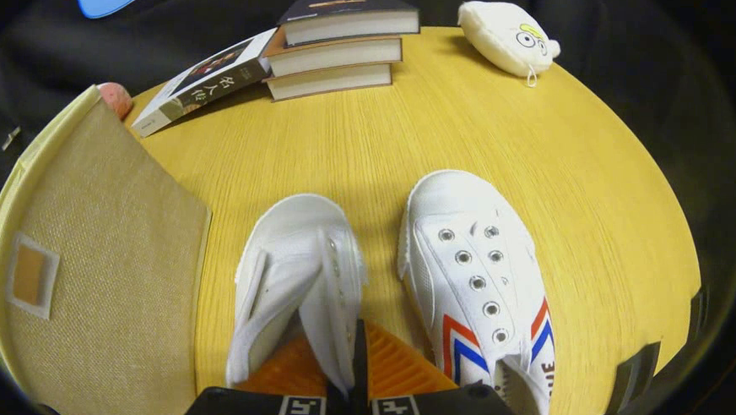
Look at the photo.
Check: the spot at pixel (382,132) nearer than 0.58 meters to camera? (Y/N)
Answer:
Y
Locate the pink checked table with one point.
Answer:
not in frame
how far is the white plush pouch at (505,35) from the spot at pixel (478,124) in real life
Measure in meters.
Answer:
0.192
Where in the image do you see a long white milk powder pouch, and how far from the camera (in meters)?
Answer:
no long white milk powder pouch in this image
